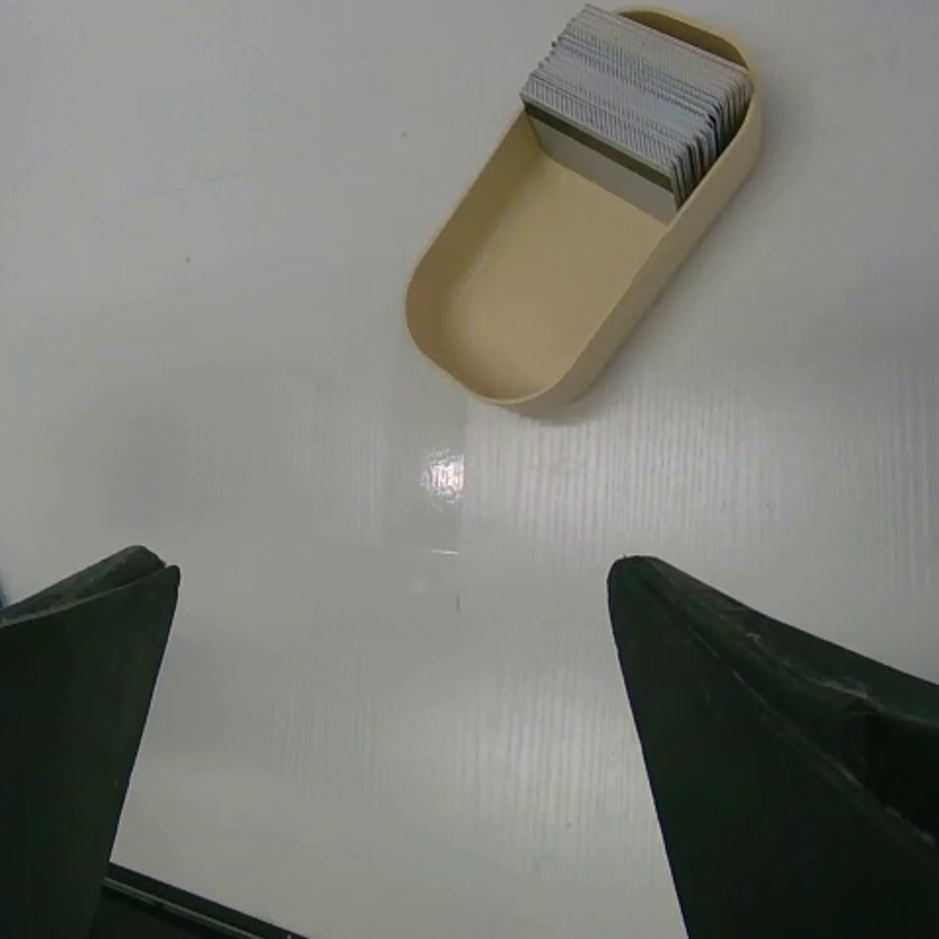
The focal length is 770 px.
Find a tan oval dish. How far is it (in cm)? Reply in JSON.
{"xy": [544, 268], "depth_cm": 39.2}
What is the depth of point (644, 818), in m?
0.34
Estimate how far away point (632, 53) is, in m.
0.32
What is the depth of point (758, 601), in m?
0.33
